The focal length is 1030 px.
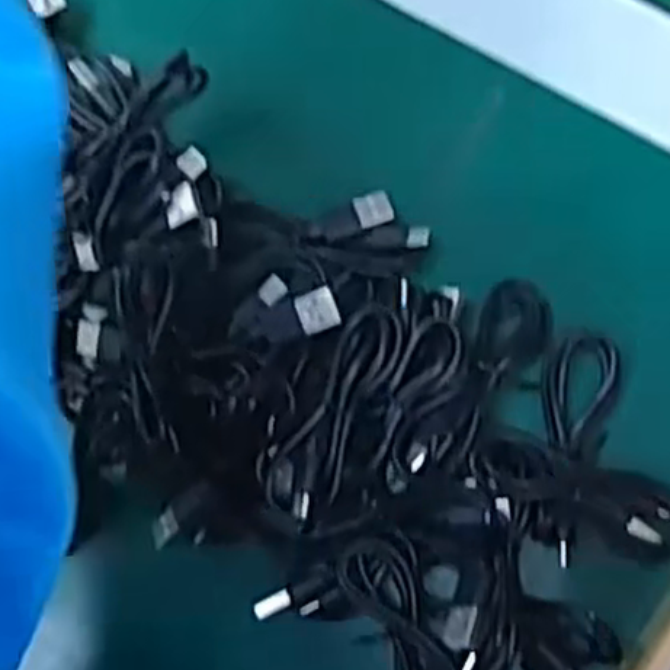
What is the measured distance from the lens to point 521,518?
1.107 ft

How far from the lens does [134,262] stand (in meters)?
0.366

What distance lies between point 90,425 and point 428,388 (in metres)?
0.118

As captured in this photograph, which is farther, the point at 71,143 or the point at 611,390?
the point at 71,143

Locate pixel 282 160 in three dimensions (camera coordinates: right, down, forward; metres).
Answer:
(-0.019, -0.063, 0.400)

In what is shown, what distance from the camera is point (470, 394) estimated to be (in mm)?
348

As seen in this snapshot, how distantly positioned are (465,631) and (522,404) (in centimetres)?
8.0

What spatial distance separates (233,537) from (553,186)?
0.545 ft

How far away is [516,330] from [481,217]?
4.5 cm

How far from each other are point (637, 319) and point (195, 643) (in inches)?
7.51

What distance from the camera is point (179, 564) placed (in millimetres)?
361

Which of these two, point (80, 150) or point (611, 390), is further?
point (80, 150)

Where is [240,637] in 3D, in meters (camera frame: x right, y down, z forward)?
(-0.033, 0.106, 0.352)

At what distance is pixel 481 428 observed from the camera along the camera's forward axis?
346 mm

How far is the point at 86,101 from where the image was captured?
395 millimetres

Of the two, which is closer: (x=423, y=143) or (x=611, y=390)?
(x=611, y=390)

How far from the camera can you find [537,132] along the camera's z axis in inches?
14.76

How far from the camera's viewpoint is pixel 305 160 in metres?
0.399

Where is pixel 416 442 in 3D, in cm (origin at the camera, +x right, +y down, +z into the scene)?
(2.8, 3.7, 34.8)

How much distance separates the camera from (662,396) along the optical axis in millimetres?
352
